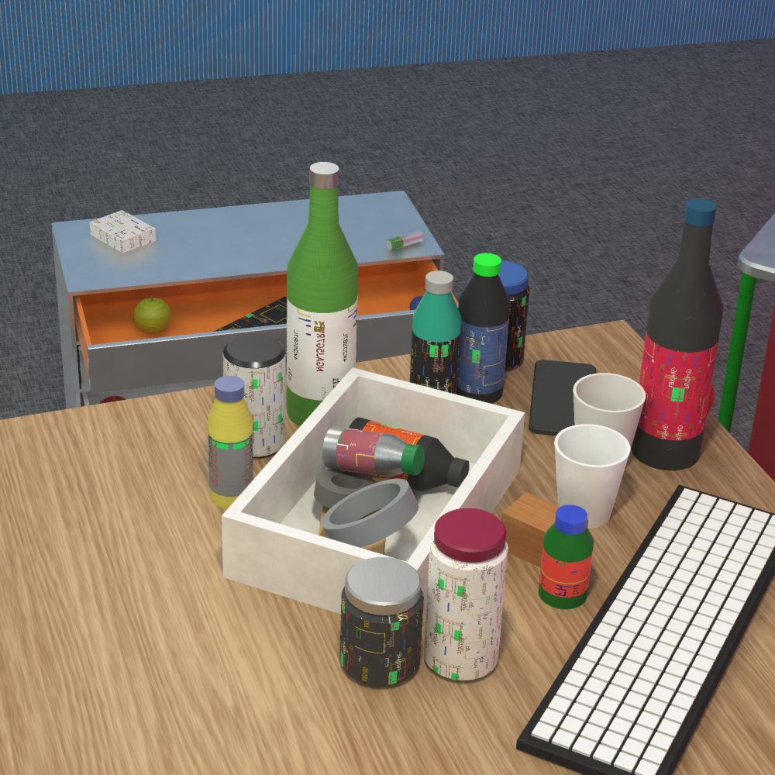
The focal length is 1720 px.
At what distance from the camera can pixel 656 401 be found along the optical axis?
5.983 ft

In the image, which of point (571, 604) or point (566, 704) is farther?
point (571, 604)

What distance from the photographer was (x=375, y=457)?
1716mm

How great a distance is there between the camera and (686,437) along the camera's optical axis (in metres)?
1.841

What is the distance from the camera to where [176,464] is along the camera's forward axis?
1.840m

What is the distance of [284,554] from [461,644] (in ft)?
0.664

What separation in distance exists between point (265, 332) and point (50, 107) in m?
2.202

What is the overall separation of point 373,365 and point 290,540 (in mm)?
443

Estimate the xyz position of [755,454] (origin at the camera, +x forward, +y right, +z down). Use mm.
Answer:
(3310, 708, 129)

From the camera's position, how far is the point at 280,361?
1.802 meters

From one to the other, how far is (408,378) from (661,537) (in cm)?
40.2

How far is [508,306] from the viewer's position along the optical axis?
1908 millimetres

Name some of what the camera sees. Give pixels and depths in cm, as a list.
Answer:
- bottle (370,452): 171.8 cm

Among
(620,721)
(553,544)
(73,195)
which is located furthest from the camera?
(73,195)

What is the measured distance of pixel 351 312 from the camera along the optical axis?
1.843m

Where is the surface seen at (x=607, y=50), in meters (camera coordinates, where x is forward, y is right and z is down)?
(5.356, 0.687, -1.049)

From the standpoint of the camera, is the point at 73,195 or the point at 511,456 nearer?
the point at 511,456

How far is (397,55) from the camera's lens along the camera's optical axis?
203.89 inches
